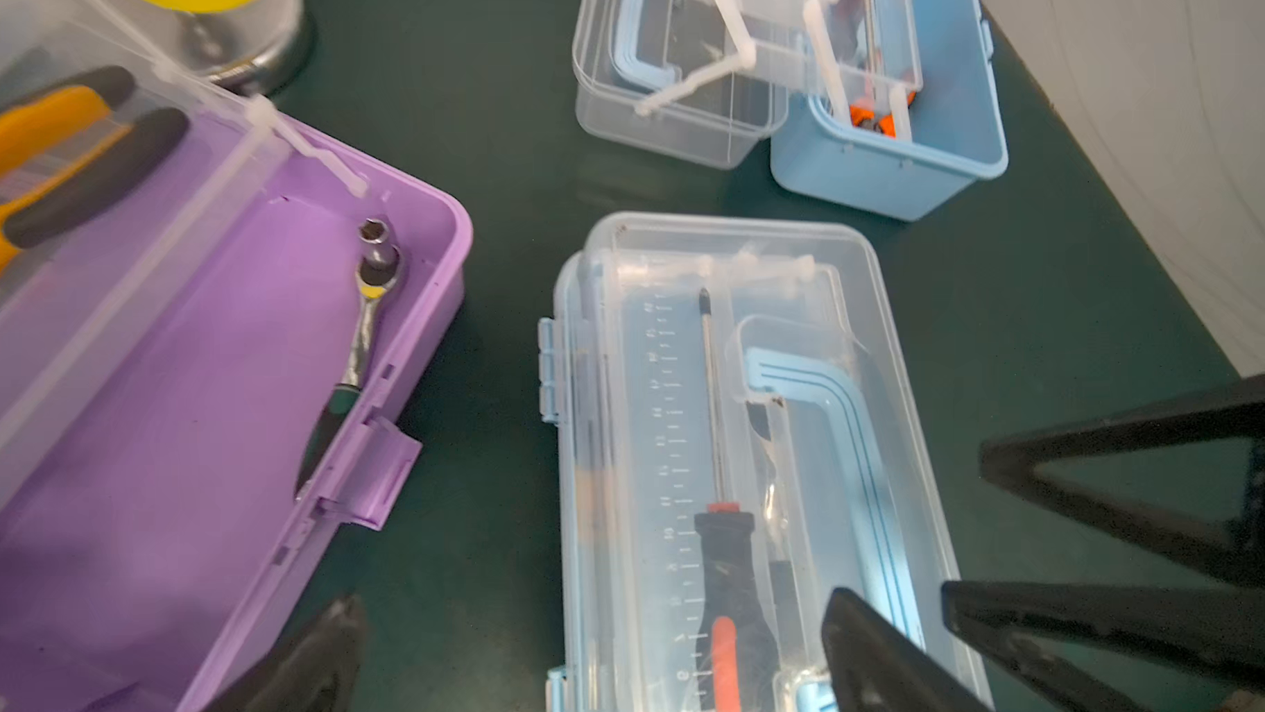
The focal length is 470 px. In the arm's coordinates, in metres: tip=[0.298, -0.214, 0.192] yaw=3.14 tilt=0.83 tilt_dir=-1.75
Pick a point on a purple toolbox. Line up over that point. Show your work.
Purple toolbox: at (222, 422)
Spot straight below the gripper: (537, 573)
Offset right in the picture ≈ -0.177 m
Offset up in the picture ≈ 0.076 m
Picture right, in the arm's axes = (cos(yaw), sin(yaw)) = (cos(3.14), sin(3.14)) = (-1.000, 0.002)
Picture up, in the arm's axes = (-sin(yaw), cos(yaw)) = (-0.002, -1.000)
Move = offset right · picture right + offset up · picture up = -0.177 · (-1.000, 0.002) + 0.076 · (-0.002, -1.000) = (0.177, -0.076) m
New position = tip + move = (0.298, -0.214) + (0.177, -0.076) = (0.475, -0.290) m
Distance to move = √(0.177² + (-0.076)²) = 0.193 m
Lined up before moving (within 0.02 m)? 0.193 ≥ 0.02, so no
